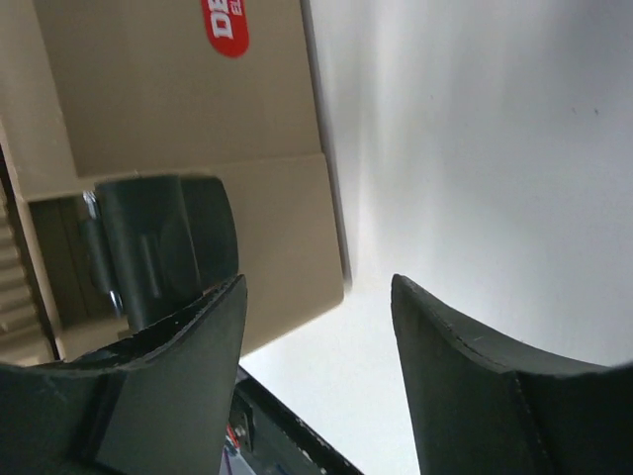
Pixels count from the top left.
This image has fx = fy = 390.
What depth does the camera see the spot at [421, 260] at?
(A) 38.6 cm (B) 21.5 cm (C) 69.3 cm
B
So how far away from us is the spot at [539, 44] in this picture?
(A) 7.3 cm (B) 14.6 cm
B
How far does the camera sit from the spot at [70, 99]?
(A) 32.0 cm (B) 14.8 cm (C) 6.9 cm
B
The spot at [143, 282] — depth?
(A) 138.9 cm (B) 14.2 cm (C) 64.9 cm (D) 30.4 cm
B
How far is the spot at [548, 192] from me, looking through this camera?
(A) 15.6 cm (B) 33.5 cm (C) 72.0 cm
A
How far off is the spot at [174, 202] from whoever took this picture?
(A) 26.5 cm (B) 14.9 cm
B
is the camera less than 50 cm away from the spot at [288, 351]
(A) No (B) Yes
B
